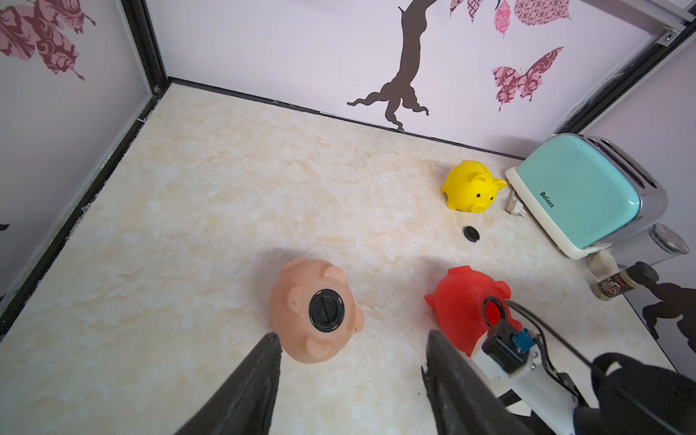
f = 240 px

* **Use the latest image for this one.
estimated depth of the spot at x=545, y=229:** 0.634 m.
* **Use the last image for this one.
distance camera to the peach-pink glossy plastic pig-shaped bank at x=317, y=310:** 0.280 m.
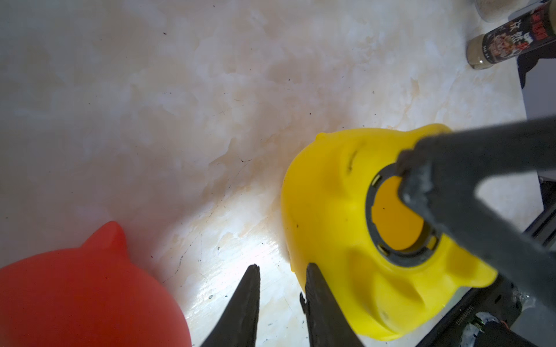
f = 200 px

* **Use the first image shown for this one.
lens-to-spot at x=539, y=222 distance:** 0.647 m.
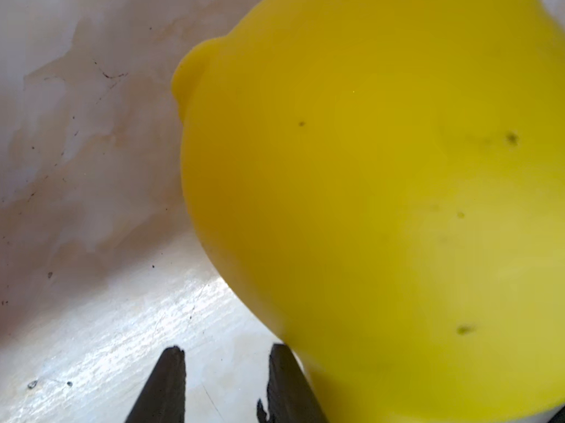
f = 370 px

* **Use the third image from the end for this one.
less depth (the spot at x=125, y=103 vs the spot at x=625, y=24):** The spot at x=125, y=103.
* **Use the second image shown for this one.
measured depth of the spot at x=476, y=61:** 0.233 m.
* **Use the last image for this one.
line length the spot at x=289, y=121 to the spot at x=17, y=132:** 0.097 m.
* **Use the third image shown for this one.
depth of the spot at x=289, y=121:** 0.067 m.
